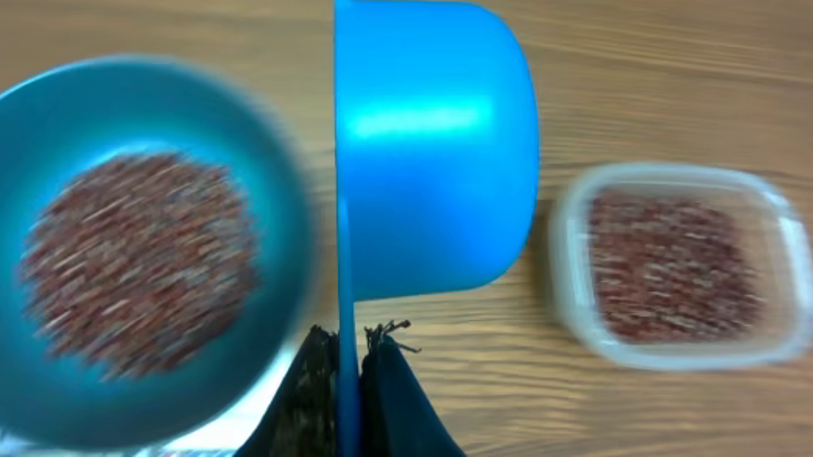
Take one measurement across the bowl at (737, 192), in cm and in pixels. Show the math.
Actual span ≈ 12.0 cm
Edges: (685, 164), (685, 370)
Span in the image = 370 − 164 = 206 px
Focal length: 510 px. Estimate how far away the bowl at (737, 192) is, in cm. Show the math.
Depth = focal length × actual span ÷ span in the image = 510 × 12.0 ÷ 206 = 29.7 cm
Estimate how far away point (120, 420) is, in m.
0.219
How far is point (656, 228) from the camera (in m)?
0.338
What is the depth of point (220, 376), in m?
0.237
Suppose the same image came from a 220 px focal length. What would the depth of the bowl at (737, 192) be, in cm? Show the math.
Depth = focal length × actual span ÷ span in the image = 220 × 12.0 ÷ 206 = 12.8 cm
